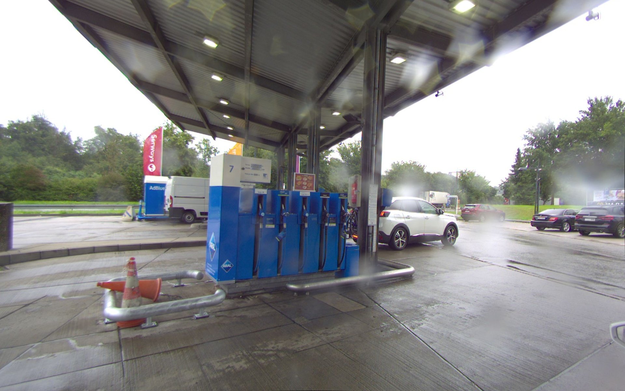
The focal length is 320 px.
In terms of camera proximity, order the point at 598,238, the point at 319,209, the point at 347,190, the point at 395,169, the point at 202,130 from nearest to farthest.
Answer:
the point at 319,209 < the point at 347,190 < the point at 598,238 < the point at 202,130 < the point at 395,169

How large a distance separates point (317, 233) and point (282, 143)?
18.4m

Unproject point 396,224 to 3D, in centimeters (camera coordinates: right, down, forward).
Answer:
(246, 77, 965)

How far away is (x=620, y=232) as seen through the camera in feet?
57.8

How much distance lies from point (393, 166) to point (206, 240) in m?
77.0

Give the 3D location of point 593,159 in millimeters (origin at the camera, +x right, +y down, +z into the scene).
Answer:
(40236, -5360, 46229)

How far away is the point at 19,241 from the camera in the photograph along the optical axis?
855cm

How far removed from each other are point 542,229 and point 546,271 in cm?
1569

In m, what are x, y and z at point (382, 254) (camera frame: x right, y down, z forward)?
(1.86, 1.50, 8.84)

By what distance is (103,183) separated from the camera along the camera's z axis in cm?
3738

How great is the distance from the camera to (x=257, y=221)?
480cm

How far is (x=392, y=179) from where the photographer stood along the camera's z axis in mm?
75636

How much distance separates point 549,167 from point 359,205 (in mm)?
54281

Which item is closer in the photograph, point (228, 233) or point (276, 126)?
point (228, 233)

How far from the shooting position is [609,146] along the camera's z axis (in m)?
40.1

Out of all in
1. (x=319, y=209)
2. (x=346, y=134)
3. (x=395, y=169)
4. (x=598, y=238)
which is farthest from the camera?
(x=395, y=169)

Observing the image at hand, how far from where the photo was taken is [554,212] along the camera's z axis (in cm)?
1979

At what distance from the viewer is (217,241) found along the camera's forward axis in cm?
453

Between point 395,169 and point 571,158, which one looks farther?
point 395,169

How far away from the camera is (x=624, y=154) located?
3977 cm

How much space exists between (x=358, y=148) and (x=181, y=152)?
39.2 metres

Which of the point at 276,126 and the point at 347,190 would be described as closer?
the point at 347,190

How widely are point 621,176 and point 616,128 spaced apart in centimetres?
1090
